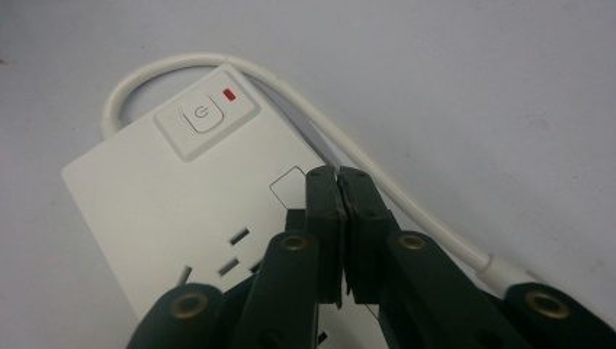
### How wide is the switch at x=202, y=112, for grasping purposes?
About 12 mm.

